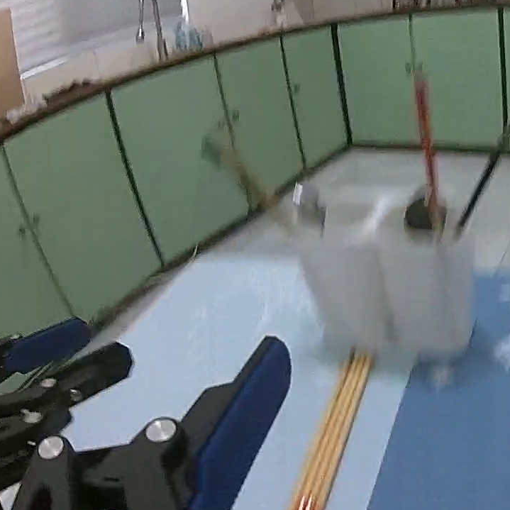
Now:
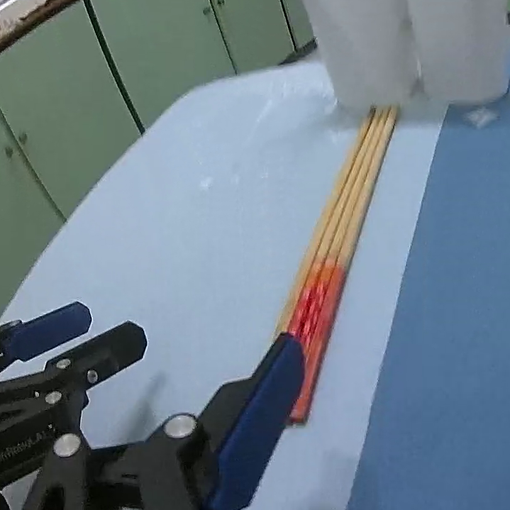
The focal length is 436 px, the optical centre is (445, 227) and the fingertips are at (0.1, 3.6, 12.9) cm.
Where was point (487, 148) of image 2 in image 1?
[443, 413]
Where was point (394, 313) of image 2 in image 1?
out of view
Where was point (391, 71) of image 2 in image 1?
[369, 323]
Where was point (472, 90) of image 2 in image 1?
[438, 341]
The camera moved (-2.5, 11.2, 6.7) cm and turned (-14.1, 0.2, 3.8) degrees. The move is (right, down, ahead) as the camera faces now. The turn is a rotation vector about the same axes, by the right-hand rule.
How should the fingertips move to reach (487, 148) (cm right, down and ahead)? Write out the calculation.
Match in image 1: (443, 413)
Lens distortion: too large to triangulate
Depth by eye ≈ 26.8 cm
Right of the camera = (x − centre x) × depth / focal length = (487 − 445) × 26.8 / 436 = 2.6 cm
Down from the camera = (y − centre y) × depth / focal length = (148 − 227) × 26.8 / 436 = -4.9 cm
Offset = (right, down, depth) − fingertips = (2.6, -4.9, 26.8) − (0.1, 3.6, 12.9) = (2.5, -8.5, 13.9) cm
Between the fingers? no
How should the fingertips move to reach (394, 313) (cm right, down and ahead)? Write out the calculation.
Match in image 1: out of view, so can't triangulate
Depth by eye ≈ 18.6 cm
Right of the camera = (x − centre x) × depth / focal length = (394 − 445) × 18.6 / 436 = -2.2 cm
Down from the camera = (y − centre y) × depth / focal length = (313 − 227) × 18.6 / 436 = 3.7 cm
Offset = (right, down, depth) − fingertips = (-2.2, 3.7, 18.6) − (0.1, 3.6, 12.9) = (-2.3, 0.1, 5.7) cm
Between the fingers? no
